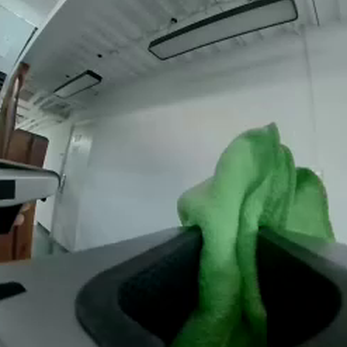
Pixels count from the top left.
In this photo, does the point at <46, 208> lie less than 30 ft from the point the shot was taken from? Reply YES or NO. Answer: YES.
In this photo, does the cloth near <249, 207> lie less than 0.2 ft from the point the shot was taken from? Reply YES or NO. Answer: NO.
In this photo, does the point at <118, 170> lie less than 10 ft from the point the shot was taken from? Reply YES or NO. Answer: YES.
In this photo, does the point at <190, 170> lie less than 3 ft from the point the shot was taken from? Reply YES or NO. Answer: NO.
